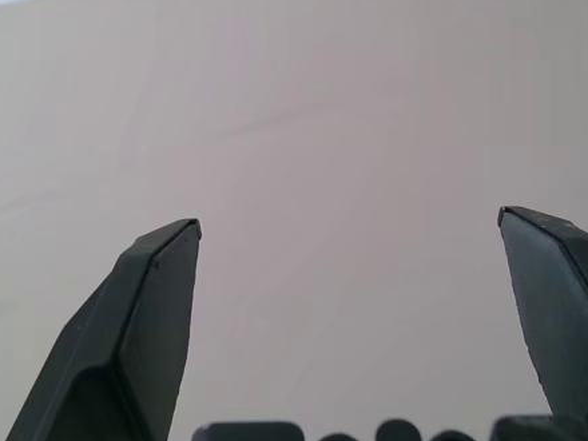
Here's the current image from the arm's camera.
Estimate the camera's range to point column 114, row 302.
Approximately 8.8 cm.
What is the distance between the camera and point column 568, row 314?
Maybe 8.8 cm.
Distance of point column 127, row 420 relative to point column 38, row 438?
Roughly 2.0 cm in a straight line.
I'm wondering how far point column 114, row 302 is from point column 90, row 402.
The distance is about 1.7 cm.
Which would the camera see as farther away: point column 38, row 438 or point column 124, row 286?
Point column 124, row 286 is the more distant one.
